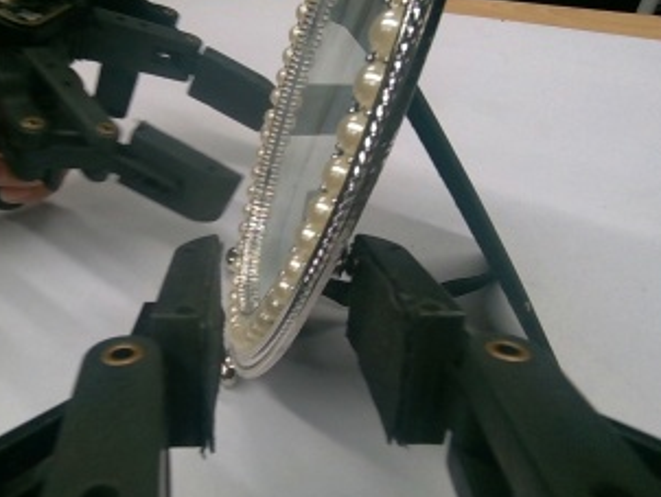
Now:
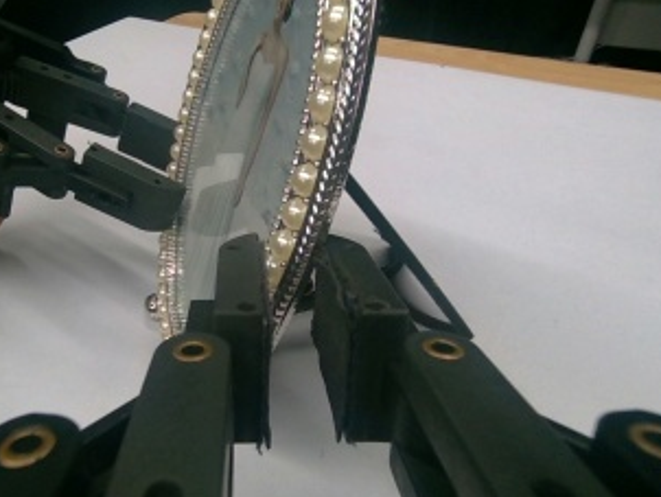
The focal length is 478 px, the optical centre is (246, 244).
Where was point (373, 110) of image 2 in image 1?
[429, 68]
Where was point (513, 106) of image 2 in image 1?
[584, 62]
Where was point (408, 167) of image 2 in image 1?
[469, 127]
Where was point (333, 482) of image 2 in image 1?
[402, 452]
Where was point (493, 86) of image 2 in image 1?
[561, 42]
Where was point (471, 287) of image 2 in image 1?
[545, 254]
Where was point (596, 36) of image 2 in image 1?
out of view
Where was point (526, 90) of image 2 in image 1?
[599, 46]
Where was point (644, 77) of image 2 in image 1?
out of view
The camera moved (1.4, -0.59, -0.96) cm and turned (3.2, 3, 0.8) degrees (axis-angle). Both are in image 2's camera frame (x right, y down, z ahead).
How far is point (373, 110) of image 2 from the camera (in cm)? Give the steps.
Same point in image 1: (429, 68)
Lens distortion: small
Corrected for the turn = (429, 68) rotated by (-3.2, -3, -0.8) degrees = (396, 98)
Parallax in x = 396 - 373 = 23 px
Pixels from centre = 396 - 246 = 150 px
Depth = (focal length × move right - pixels from centre × move ahead) / parallax = (478 × 1.4 - 150 × (-0.96)) / 23 = (669.2 - (-144)) / 23 = 813.2 / 23 = 35.4 cm
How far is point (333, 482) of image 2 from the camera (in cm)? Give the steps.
Same point in image 1: (402, 452)
Lens distortion: small
Corrected for the turn = (402, 452) rotated by (-3.2, -3, -0.8) degrees = (381, 479)
Parallax in x = 381 - 333 = 48 px
Pixels from centre = 381 - 246 = 135 px
Depth = (focal length × move right - pixels from centre × move ahead) / parallax = (478 × 1.4 - 135 × (-0.96)) / 48 = (669.2 - (-129.6)) / 48 = 798.8 / 48 = 16.6 cm
